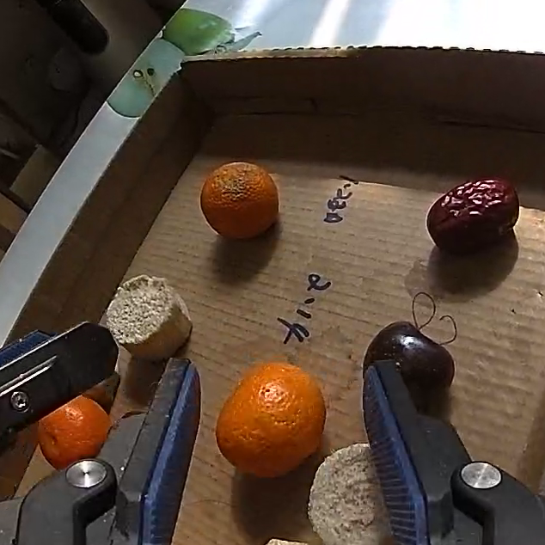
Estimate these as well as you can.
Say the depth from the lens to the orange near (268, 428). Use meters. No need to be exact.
0.14

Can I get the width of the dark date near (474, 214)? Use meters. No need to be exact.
0.02

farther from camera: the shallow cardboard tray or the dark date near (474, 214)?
shallow cardboard tray

